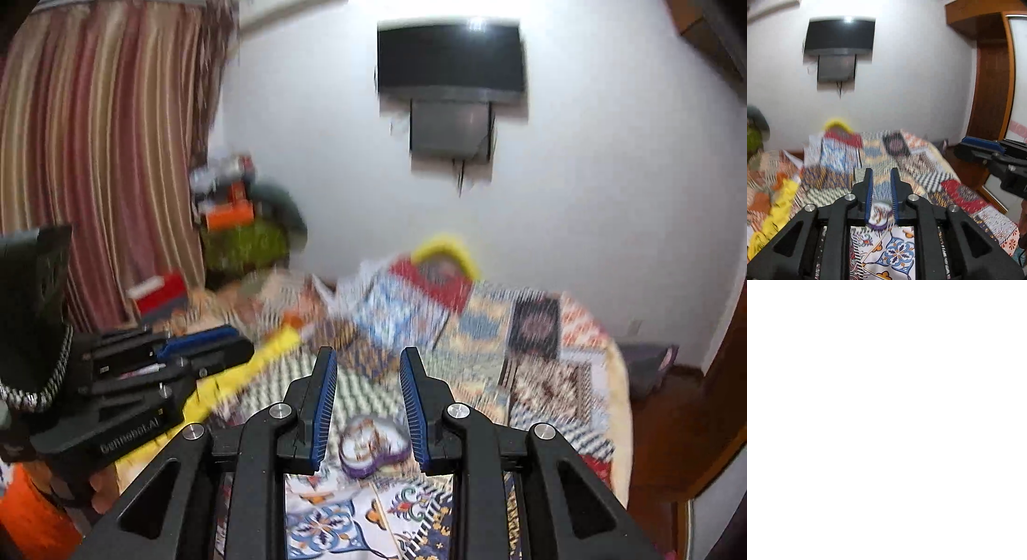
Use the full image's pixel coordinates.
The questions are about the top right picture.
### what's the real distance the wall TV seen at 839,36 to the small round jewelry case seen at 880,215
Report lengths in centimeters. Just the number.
149.6

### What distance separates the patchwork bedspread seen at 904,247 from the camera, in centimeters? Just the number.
22.9

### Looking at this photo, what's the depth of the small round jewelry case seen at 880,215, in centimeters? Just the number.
33.5

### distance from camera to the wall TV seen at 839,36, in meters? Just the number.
0.982

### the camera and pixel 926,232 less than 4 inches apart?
Yes

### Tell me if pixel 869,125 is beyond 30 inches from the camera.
Yes

